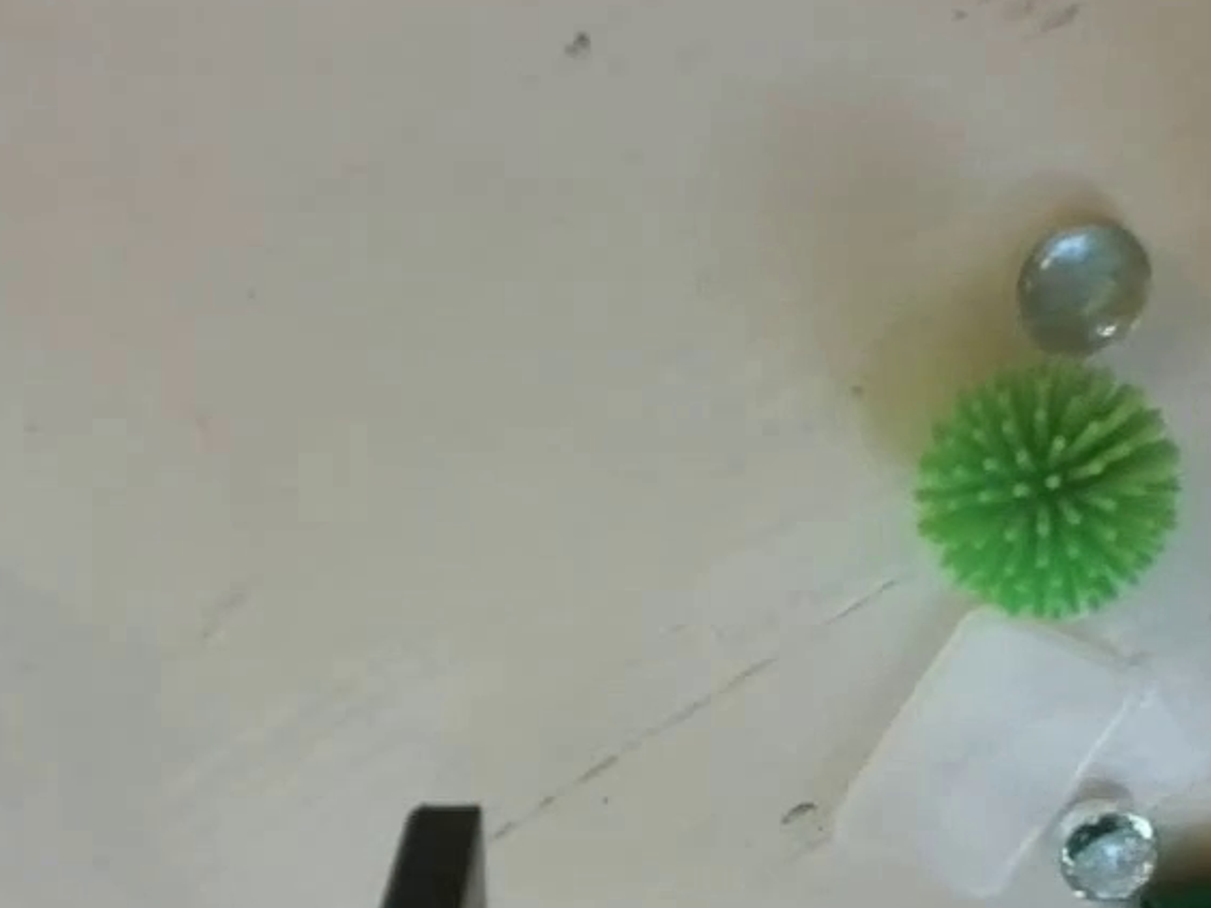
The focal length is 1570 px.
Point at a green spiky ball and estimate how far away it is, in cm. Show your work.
Location: (1051, 462)
Edge pixels: (943, 560), (1157, 417)
Apparent size = √((1157 - 943)² + (560 - 417)²) = 257 px
True size ≈ 3.6 cm
Distance = focal length × true size / apparent size = 1570 × 3.6 / 257 = 22.0 cm
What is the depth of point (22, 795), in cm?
27.3
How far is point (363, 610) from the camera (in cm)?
25.9
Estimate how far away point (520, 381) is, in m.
0.240
